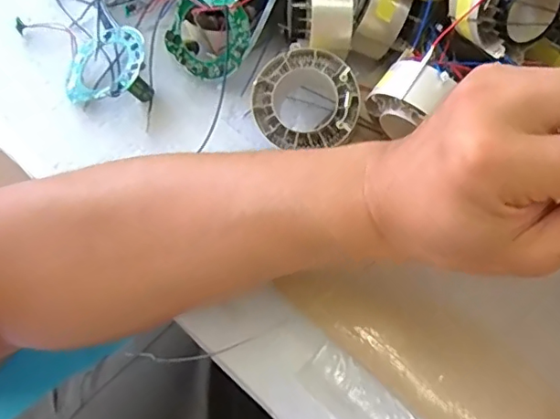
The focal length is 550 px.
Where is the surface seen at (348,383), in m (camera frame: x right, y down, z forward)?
(0.038, 0.093, 0.301)

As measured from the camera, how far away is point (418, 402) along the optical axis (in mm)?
291

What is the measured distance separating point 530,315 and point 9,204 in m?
0.282

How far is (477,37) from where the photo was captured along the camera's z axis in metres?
0.304

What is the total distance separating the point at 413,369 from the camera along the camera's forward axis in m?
0.296

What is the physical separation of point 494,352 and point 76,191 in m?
0.237

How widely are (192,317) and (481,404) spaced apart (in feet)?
0.533

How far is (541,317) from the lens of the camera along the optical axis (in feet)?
0.954

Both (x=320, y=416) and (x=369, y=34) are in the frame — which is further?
(x=369, y=34)

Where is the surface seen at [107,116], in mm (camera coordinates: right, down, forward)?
(-120, -66, 397)

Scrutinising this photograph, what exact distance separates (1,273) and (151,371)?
229mm

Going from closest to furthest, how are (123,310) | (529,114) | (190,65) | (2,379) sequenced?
(529,114) < (123,310) < (190,65) < (2,379)

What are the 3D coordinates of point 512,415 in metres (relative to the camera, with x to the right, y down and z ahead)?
(0.120, 0.106, 0.283)

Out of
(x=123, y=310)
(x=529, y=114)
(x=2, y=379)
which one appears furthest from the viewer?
(x=2, y=379)

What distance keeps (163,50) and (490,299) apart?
0.282m

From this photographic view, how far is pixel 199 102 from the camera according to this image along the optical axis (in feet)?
1.301

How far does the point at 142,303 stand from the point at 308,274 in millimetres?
85

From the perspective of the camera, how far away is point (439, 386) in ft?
0.958

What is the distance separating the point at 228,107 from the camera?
1.277ft

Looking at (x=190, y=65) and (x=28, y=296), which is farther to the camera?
(x=190, y=65)

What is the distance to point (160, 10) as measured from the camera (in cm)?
40.2

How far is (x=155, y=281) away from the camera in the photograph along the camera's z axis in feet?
0.909

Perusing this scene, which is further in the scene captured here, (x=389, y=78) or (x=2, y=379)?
(x=2, y=379)
